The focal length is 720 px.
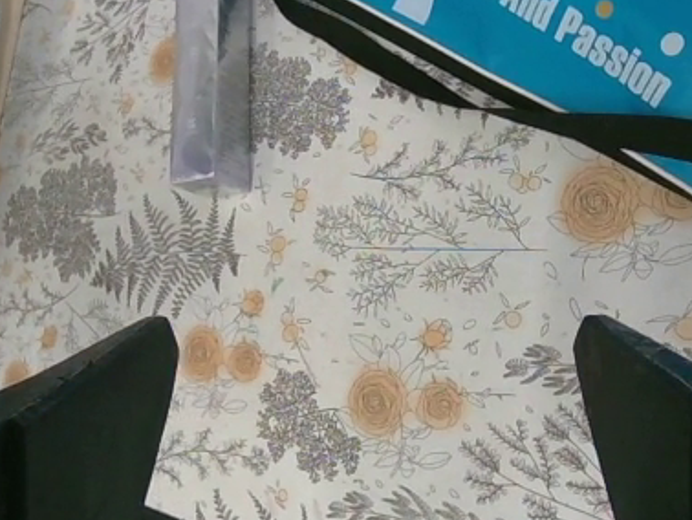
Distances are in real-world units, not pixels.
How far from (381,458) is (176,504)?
17.0 cm

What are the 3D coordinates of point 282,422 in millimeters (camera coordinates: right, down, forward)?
(-40, 104, 466)

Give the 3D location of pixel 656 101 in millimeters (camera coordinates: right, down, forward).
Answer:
(147, -75, 330)

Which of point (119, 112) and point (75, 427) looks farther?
point (119, 112)

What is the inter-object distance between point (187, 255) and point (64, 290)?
0.142 metres

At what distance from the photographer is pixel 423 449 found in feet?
1.343

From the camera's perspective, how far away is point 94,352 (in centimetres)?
12.1

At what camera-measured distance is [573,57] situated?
1.174ft

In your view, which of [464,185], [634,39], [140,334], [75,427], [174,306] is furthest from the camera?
[174,306]

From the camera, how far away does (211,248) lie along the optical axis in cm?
52.1

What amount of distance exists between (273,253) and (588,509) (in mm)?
252

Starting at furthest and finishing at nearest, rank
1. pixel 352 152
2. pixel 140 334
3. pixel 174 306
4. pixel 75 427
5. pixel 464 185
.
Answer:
pixel 174 306 → pixel 352 152 → pixel 464 185 → pixel 140 334 → pixel 75 427

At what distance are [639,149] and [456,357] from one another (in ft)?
0.493

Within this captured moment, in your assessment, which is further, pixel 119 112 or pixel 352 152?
pixel 119 112

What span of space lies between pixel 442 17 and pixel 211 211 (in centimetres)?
21.7

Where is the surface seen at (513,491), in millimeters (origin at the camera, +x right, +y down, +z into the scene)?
(89, 122, 377)

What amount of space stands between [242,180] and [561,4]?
24.2 cm

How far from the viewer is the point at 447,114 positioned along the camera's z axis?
16.86 inches

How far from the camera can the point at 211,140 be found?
0.469 m

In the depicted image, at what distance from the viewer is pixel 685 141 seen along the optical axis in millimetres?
318

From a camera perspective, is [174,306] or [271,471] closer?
[271,471]

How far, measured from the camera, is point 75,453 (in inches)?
4.10

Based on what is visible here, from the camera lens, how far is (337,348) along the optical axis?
450 mm
